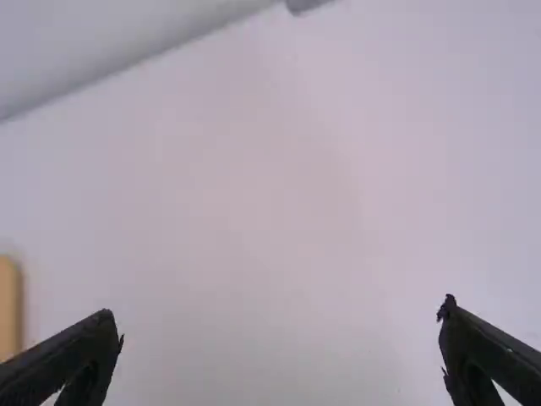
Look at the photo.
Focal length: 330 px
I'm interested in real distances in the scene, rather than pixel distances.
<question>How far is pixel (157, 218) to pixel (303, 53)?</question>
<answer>~213 millimetres</answer>
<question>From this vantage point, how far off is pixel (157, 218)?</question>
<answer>~277 millimetres</answer>
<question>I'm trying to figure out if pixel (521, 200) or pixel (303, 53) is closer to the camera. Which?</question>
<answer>pixel (521, 200)</answer>
